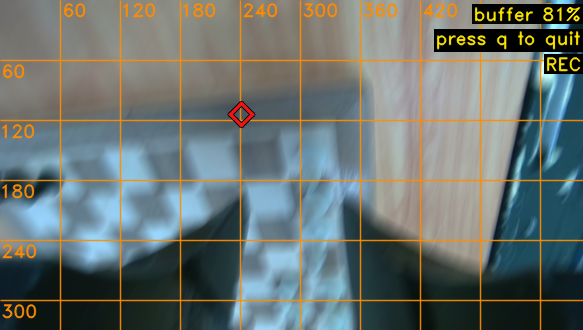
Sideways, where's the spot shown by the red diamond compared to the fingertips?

left by 3.1 centimetres

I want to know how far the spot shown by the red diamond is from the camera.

approximately 17.1 centimetres

